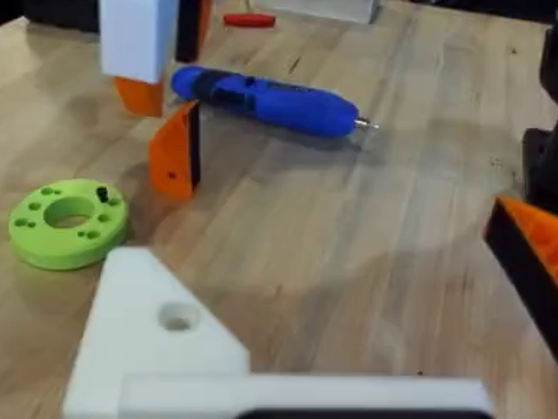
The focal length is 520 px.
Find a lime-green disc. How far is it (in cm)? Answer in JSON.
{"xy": [66, 222], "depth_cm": 42.0}
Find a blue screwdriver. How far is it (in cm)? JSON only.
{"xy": [302, 108], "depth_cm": 52.0}
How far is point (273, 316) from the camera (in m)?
0.358
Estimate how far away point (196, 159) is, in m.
0.445
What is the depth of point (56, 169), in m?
0.482
